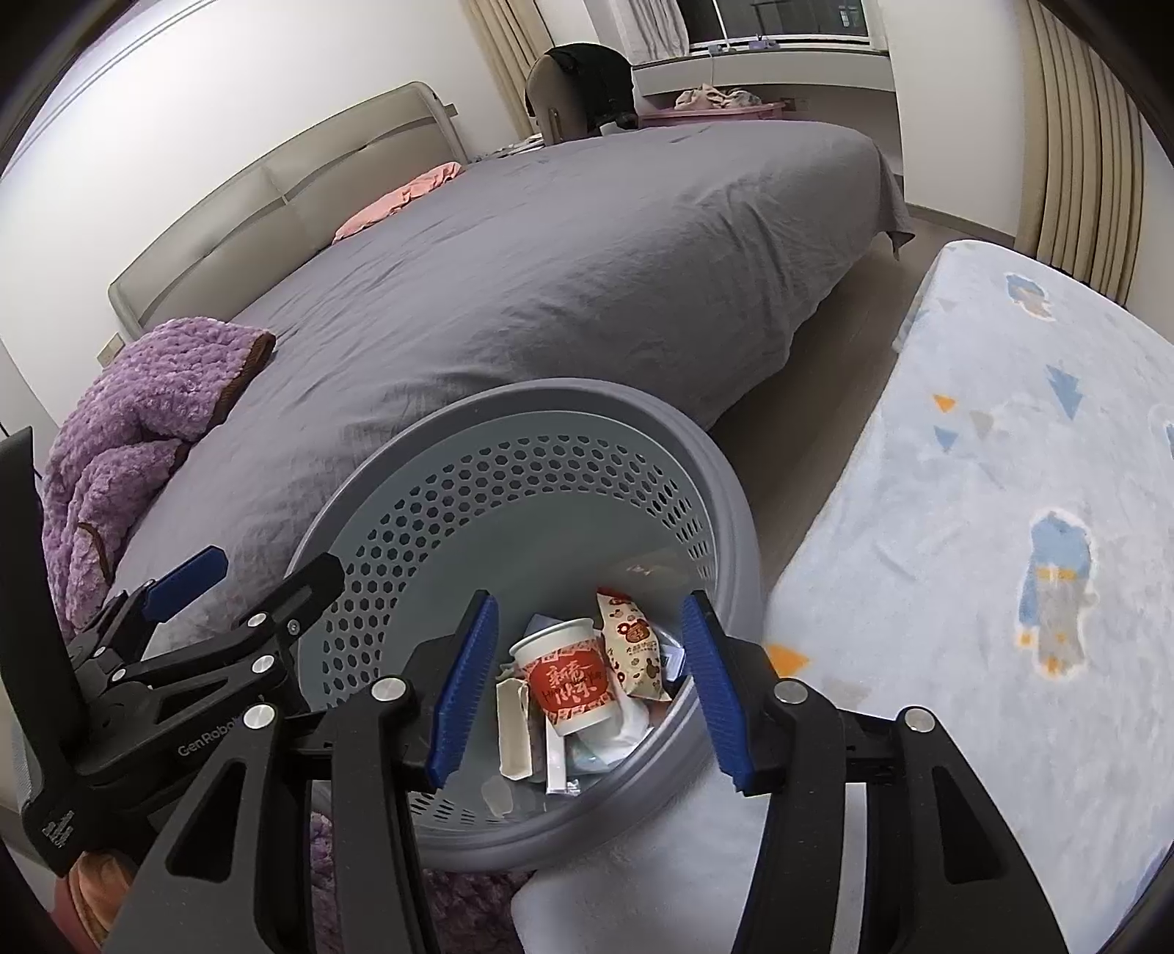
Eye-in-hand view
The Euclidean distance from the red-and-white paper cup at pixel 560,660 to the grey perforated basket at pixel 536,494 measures 12.4 cm.
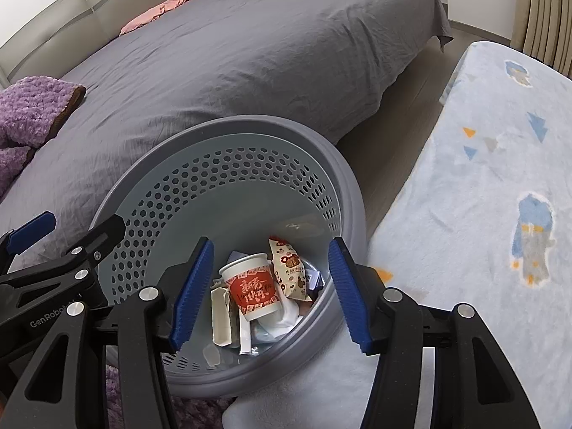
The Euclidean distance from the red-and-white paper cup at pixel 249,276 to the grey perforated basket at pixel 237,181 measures 12.4 cm.
